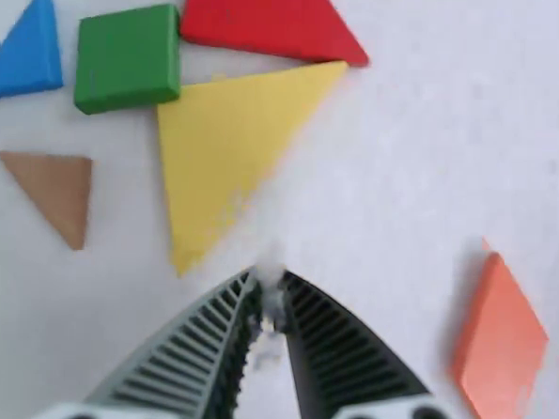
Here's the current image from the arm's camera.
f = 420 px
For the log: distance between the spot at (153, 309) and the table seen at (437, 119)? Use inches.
4.9 in or so.
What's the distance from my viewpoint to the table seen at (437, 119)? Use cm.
About 14.7 cm from the camera.
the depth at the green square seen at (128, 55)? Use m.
0.141 m.
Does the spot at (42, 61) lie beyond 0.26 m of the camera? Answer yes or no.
no
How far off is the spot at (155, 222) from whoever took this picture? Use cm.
The spot at (155, 222) sits about 15.9 cm away.
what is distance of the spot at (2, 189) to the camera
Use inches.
The camera is 6.5 in from the spot at (2, 189).
